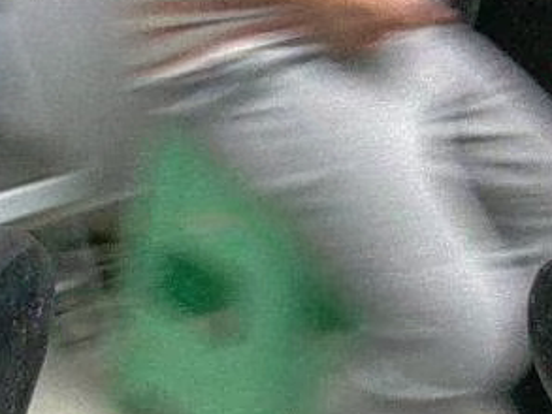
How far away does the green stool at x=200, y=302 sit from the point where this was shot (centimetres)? Depth: 94.8 cm.
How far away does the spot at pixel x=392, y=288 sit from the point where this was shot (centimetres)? Depth: 68.5 cm.
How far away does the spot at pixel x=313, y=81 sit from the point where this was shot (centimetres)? Depth: 73.8 cm.
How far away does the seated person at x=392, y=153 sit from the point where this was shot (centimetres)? Depth: 72.0 cm.
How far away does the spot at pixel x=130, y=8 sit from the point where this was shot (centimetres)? Depth: 84.4 cm.
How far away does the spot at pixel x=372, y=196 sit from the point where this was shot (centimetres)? Depth: 69.9 cm.
